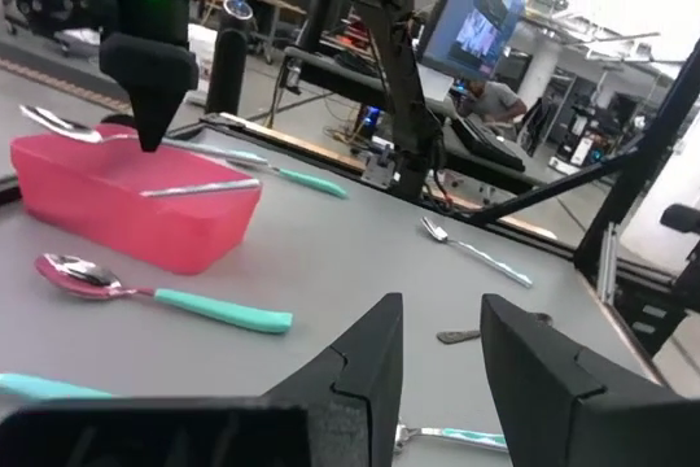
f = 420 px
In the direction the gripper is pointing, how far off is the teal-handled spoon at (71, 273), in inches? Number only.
7.4
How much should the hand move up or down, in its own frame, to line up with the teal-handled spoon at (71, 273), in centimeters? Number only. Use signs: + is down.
+7.7
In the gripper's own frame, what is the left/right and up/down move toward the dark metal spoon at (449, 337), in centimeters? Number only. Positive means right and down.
(+3.5, +19.5)
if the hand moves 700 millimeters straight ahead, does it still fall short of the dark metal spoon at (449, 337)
No.
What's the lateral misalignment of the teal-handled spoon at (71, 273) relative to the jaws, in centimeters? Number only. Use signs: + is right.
-26.2
